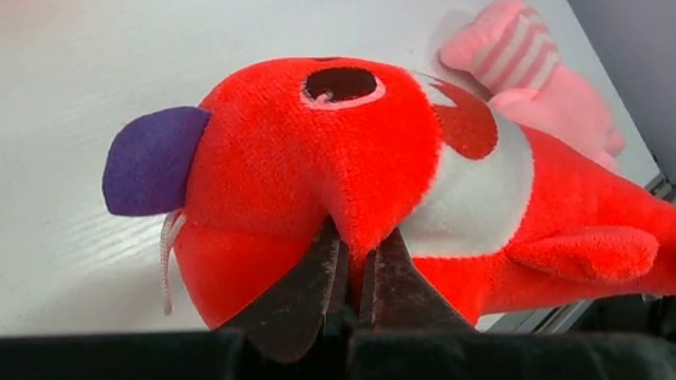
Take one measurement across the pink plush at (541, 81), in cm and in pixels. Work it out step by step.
Actual span ≈ 18.9 cm
Opposite edges: (472, 22), (621, 150)
Apparent span = sqrt((621 - 472)^2 + (150 - 22)^2) = 196 px
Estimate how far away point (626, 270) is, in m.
0.163
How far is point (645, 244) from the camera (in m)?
0.165
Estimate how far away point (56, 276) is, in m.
0.303
